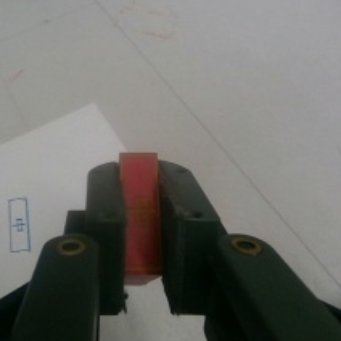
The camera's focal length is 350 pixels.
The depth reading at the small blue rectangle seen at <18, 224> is 172 mm.
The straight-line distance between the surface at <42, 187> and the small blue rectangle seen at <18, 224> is 24 mm.
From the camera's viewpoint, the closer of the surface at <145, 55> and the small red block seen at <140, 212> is the small red block seen at <140, 212>.
